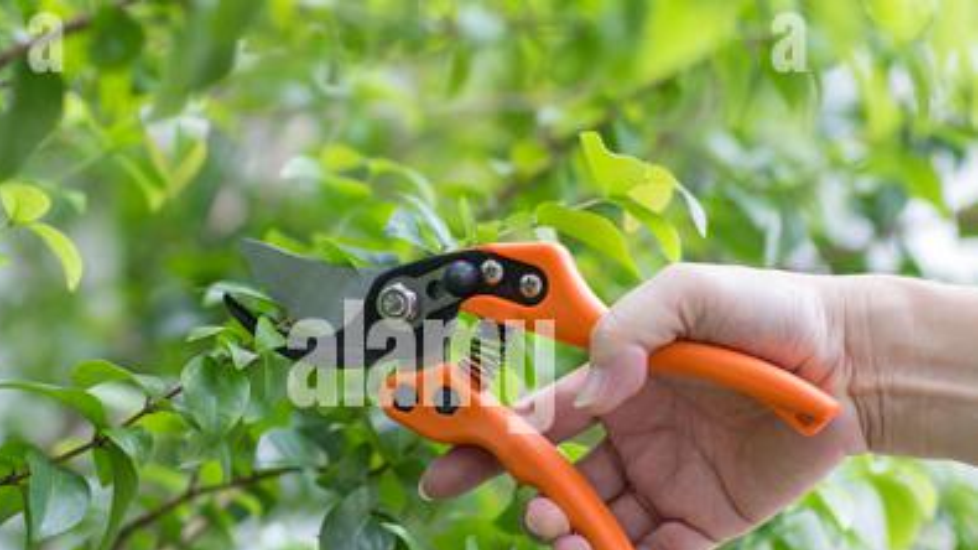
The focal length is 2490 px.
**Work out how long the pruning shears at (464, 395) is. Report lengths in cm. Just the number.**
19.0

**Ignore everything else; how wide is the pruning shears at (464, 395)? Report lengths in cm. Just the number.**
6.8

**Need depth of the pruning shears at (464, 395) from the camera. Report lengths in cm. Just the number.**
80.5

